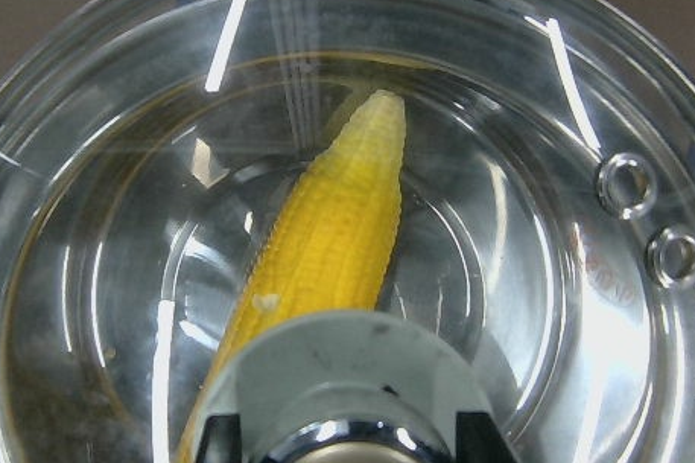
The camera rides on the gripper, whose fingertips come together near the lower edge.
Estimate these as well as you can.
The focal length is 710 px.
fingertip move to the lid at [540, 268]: Right 0.084 m, up 0.016 m, forward 0.121 m
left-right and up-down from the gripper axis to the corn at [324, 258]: Left 0.002 m, up 0.027 m
